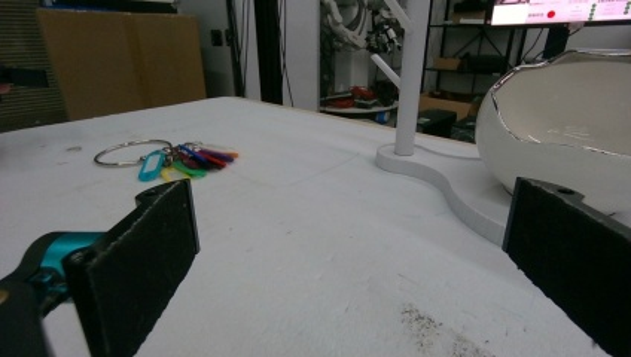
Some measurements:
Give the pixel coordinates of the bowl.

[566, 125]

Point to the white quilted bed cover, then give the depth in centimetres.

This image doesn't seem to have a white quilted bed cover in it.

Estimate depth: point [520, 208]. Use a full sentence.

The depth of point [520, 208] is 9 cm.

